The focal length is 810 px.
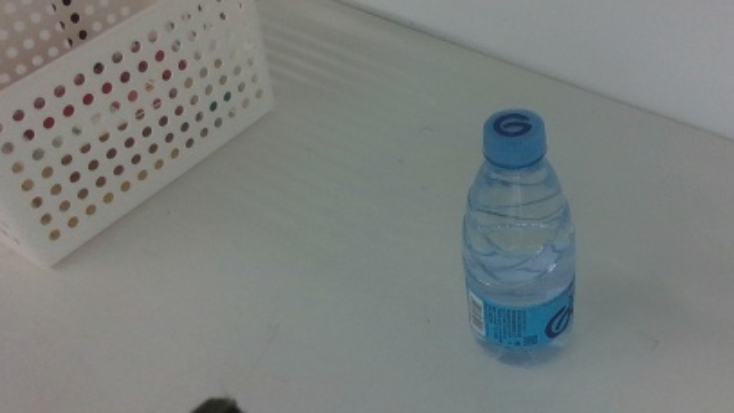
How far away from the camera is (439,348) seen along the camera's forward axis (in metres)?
0.516

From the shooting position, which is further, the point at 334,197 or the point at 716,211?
the point at 334,197

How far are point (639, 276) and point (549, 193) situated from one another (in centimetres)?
15.2

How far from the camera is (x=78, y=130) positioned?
57.7 cm

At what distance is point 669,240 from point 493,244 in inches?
7.29

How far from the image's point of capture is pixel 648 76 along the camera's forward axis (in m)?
0.647

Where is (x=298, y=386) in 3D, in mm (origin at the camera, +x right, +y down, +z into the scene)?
(-42, 112, 512)

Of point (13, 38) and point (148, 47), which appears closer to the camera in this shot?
point (148, 47)

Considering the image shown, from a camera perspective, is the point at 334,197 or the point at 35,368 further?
the point at 334,197

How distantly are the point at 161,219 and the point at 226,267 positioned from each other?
0.083 metres

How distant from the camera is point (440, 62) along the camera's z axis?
2.482 feet

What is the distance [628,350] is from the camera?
49.1cm

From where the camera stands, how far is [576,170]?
0.621 metres

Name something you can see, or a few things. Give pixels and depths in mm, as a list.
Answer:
- bottle (516, 246): 431 mm
- dustbin (69, 101): 558 mm

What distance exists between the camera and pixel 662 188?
1.941ft

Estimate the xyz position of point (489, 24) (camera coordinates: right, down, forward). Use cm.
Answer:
(11.1, -16.4, 73.5)

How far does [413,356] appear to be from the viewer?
514 millimetres

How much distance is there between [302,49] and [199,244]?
0.266 meters
